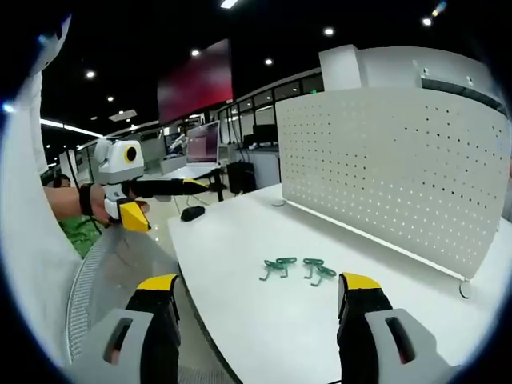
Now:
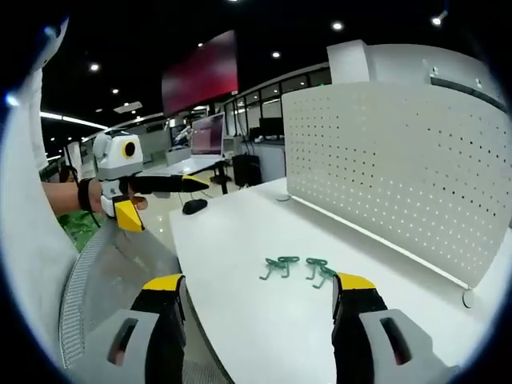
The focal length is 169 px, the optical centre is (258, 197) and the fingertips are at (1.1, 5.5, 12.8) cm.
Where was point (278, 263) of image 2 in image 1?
[276, 265]
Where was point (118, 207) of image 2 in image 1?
[123, 208]
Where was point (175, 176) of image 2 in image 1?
[176, 179]
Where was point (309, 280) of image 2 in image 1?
[307, 279]
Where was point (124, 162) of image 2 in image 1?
[126, 166]
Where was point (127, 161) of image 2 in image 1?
[129, 165]
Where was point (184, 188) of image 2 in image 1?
[185, 191]
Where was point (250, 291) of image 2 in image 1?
[250, 292]
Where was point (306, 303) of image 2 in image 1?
[304, 303]
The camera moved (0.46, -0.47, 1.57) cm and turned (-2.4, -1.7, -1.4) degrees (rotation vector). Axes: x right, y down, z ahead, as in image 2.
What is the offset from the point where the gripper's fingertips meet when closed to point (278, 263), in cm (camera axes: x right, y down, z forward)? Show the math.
Match in image 1: (276, 265)
Lens distortion: small
Without the rotation = (276, 265) rotated by (2.4, 1.7, 1.4) degrees = (279, 258)
Parallax in y = 258 − 263 = -5 px, too small to triangulate
Depth by eye ≈ 31.3 cm
Right of the camera ≈ 3.9 cm
Down from the camera ≈ 12.9 cm
From the fingertips = (right, down, depth) − fingertips = (3.9, 12.9, 31.3) − (1.1, 5.5, 12.8) = (2.8, 7.4, 18.5) cm
Is that point where the fingertips would close? no
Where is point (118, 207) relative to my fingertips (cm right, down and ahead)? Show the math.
Match in image 1: (123, 208)
Lens distortion: too large to triangulate
Depth by eye ≈ 14.3 cm
Right of the camera ≈ -16.0 cm
Down from the camera ≈ 1.1 cm
From the fingertips = (right, down, depth) − fingertips = (-16.0, 1.1, 14.3) − (1.1, 5.5, 12.8) = (-17.1, -4.4, 1.5) cm
Is that point where the fingertips would close? no
